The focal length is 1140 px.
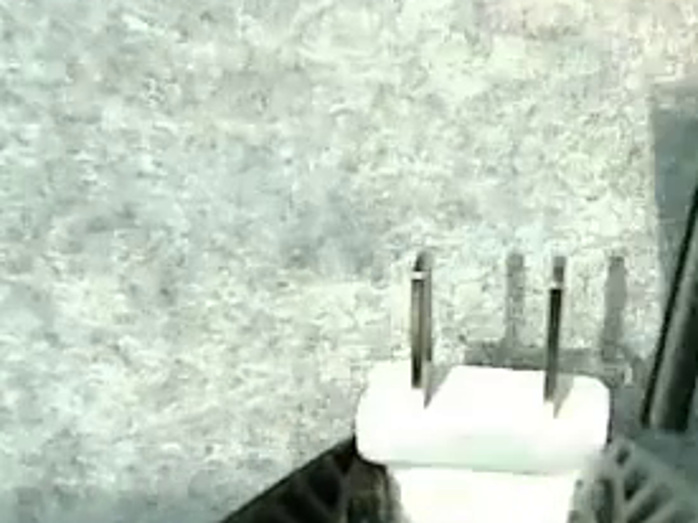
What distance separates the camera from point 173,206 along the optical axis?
0.488ft

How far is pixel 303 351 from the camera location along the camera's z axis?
156 mm

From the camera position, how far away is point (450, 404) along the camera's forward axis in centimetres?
13.0

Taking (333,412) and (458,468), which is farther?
(333,412)

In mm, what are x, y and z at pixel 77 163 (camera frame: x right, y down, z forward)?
(-33, -12, 148)

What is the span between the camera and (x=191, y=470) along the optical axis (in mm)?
166

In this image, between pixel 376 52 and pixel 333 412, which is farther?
pixel 333 412

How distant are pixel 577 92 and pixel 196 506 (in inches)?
3.21

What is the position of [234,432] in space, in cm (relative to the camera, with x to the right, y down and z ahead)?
(-1.6, 2.4, 16.2)

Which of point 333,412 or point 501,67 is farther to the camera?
point 333,412

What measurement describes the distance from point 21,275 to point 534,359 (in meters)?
0.068

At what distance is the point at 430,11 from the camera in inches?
5.27

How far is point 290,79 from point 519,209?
0.032m

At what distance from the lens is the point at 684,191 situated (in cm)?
13.9

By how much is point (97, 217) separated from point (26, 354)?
24mm

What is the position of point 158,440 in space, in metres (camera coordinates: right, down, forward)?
(-0.027, 0.025, 0.165)

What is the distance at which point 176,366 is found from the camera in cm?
15.9

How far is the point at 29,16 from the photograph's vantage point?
140mm

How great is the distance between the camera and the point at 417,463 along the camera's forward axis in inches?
5.08

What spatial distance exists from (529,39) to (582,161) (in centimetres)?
1.6

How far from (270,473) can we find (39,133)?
0.056 meters
